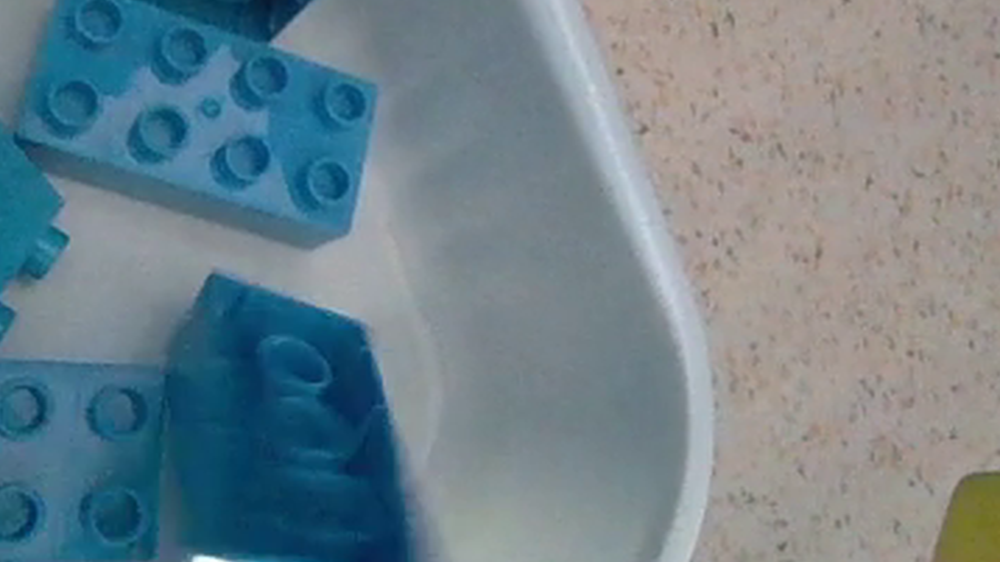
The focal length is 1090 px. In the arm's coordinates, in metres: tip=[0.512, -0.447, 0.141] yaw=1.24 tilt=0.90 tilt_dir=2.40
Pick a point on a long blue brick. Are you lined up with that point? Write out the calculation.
Long blue brick: at (188, 116)
Going straight down, the gripper lands at: (208, 515)
Offset right in the image: about 0.003 m
Offset up in the image: about 0.066 m
Image right, in the arm's axes = (cos(yaw), sin(yaw)) = (cos(1.24), sin(1.24)) = (0.325, 0.946)
Image up, in the arm's axes = (-sin(yaw), cos(yaw)) = (-0.946, 0.325)
Move = offset right * image right + offset up * image up = 0.003 * (0.325, 0.946) + 0.066 * (-0.946, 0.325) = (-0.061, 0.024) m
New position = tip + move = (0.512, -0.447) + (-0.061, 0.024) = (0.451, -0.423) m
Distance to move = sqrt((-0.061)^2 + 0.024^2) = 0.066 m
Lined up (within 0.02 m)? 0.066 >= 0.02, so no
